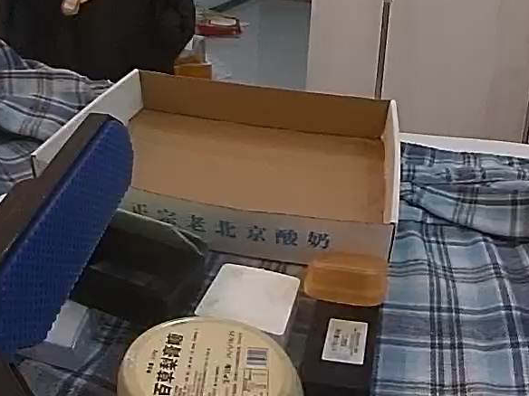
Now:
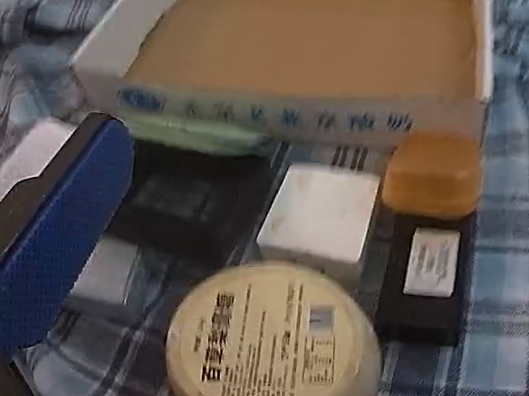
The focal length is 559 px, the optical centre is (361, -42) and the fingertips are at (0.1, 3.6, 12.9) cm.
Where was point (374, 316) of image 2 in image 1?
[298, 372]
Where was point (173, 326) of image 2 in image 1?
[128, 355]
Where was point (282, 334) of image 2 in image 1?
[223, 365]
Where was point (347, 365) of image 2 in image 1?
[279, 391]
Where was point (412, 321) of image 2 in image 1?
[330, 381]
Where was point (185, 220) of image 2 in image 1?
[138, 286]
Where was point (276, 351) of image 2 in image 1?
[218, 377]
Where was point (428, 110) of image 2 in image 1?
[343, 232]
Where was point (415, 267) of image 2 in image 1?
[331, 343]
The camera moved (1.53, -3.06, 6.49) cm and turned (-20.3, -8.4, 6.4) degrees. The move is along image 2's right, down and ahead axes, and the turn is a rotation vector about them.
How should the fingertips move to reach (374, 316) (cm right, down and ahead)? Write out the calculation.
Match in image 1: (298, 372)
Lens distortion: too large to triangulate
Estimated depth ~ 19.5 cm
Right of the camera ~ 0.5 cm
Down from the camera ~ 14.8 cm
Offset = (right, down, depth) - fingertips = (0.5, 14.8, 19.5) - (0.1, 3.6, 12.9) = (0.4, 11.2, 6.6) cm
Is that point where the fingertips would close? no
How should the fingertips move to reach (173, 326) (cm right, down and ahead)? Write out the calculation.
Match in image 1: (128, 355)
Lens distortion: too large to triangulate
Estimated depth ~ 14.8 cm
Right of the camera ~ -6.3 cm
Down from the camera ~ 12.3 cm
Offset = (right, down, depth) - fingertips = (-6.3, 12.3, 14.8) - (0.1, 3.6, 12.9) = (-6.4, 8.7, 1.9) cm
Is that point where the fingertips would close? no
